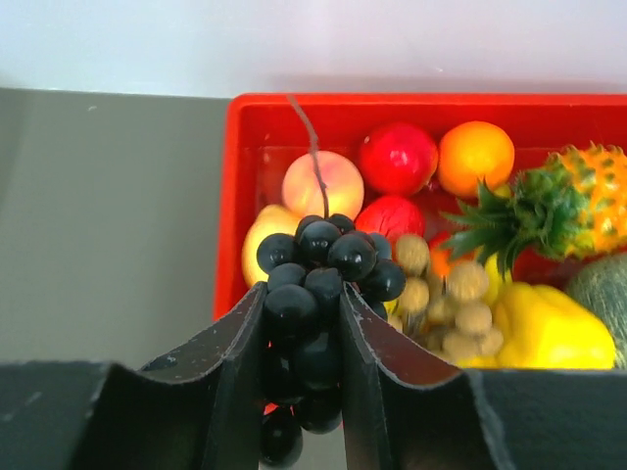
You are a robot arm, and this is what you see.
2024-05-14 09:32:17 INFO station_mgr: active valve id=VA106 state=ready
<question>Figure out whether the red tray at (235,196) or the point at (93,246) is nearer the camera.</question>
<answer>red tray at (235,196)</answer>
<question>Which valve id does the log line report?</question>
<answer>The log reports valve id VA106.</answer>
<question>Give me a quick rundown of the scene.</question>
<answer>A dark two-fingered gripper is holding a bunch of dark grapes over a red bin. The bin is full of what look like toy fruits and vegetables in several colours. It sits on a grey surface with a pale wall or panel behind it.</answer>
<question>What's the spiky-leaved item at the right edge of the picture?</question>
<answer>A pineapple, probably a toy one</answer>
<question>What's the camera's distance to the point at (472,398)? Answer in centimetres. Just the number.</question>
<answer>3.3</answer>
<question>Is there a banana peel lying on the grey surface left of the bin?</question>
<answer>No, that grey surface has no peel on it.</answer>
